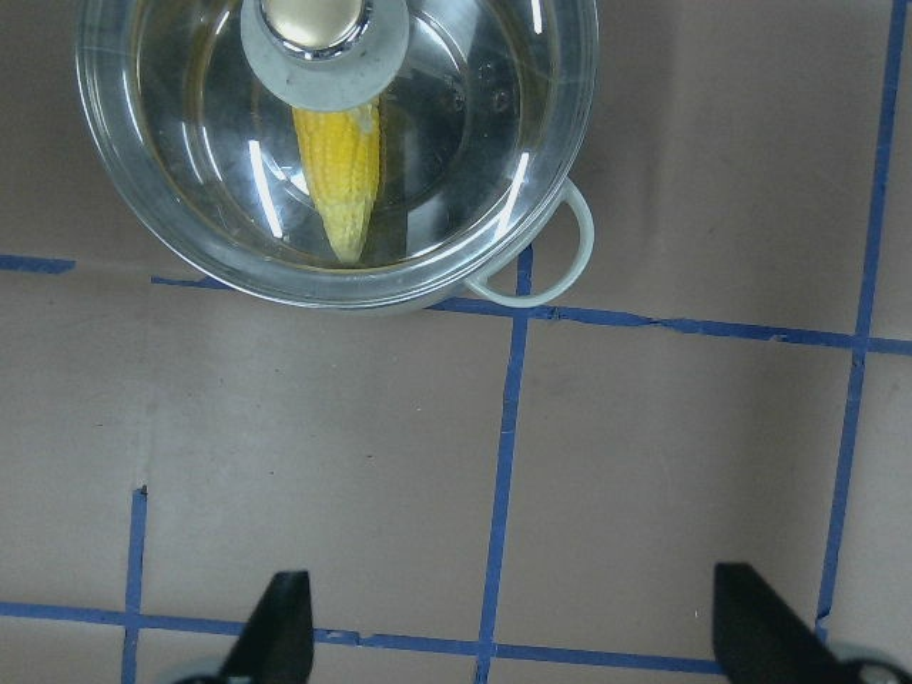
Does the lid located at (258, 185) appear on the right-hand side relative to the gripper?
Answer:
No.
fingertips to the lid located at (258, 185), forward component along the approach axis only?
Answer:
About 24.9 centimeters, forward only.
